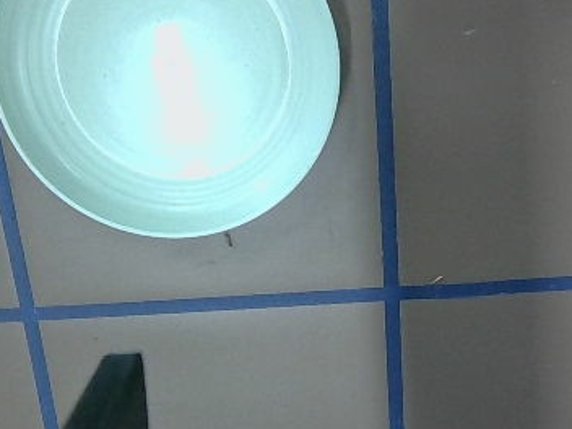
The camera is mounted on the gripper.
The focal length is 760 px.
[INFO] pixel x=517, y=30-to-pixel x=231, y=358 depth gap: 3.3 inches
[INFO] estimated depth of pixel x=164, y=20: 17.0 inches
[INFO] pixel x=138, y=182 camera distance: 18.2 inches
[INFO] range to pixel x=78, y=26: 17.1 inches
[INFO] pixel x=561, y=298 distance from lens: 19.0 inches
